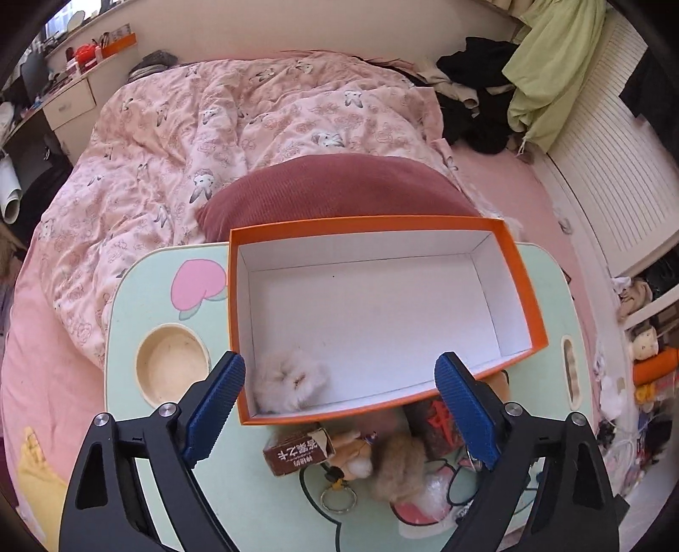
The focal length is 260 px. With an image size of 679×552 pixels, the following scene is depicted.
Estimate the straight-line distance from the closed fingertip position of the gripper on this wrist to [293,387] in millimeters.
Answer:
71

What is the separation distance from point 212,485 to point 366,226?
0.847ft

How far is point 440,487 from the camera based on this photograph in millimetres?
181

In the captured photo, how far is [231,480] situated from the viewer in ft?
0.511

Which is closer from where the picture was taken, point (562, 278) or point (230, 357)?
point (230, 357)

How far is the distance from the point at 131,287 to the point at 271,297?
0.152 metres

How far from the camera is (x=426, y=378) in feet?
0.706

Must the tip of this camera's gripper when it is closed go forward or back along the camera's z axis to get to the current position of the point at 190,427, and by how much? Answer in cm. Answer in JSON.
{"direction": "back", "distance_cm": 6.8}

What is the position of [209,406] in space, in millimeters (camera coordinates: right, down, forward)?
(-44, 42, 74)

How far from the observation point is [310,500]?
0.529 ft

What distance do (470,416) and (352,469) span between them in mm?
123

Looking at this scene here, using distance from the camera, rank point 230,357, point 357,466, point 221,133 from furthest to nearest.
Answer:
1. point 221,133
2. point 357,466
3. point 230,357

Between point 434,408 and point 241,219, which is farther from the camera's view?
point 241,219

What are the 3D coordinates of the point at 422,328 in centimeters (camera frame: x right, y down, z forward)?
(7.9, 4.1, 23.4)

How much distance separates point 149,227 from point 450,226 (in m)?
0.489

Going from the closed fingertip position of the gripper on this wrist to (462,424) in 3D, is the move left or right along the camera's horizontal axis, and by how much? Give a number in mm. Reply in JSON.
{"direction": "right", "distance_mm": 46}

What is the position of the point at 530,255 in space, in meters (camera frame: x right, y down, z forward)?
(0.316, -0.047, 0.342)

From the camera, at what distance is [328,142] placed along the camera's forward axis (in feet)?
1.641

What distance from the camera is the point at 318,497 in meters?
0.164

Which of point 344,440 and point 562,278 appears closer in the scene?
point 344,440

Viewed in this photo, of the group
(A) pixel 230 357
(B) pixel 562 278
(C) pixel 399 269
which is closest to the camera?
(A) pixel 230 357

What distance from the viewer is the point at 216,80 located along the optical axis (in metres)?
0.519

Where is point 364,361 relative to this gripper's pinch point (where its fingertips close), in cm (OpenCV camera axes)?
(2.2, 3.1, 8.3)

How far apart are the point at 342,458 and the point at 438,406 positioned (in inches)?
3.49

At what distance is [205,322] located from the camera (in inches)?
8.23

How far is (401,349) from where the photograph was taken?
22.3cm

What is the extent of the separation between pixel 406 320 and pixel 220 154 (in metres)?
0.461
